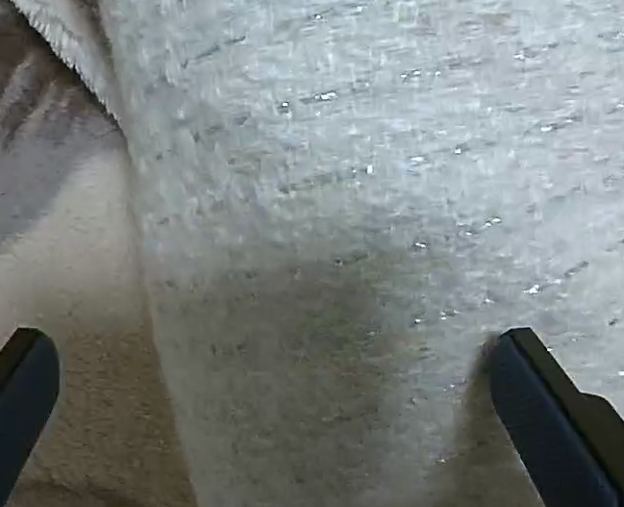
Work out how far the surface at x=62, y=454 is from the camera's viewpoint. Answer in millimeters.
179 mm

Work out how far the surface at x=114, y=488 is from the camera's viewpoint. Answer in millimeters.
181 mm

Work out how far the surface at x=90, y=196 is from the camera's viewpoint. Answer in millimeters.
181 mm

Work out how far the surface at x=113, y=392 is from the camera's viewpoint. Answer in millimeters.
182 mm

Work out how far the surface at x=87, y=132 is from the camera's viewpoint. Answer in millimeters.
183 mm

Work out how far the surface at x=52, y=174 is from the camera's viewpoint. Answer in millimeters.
180 mm

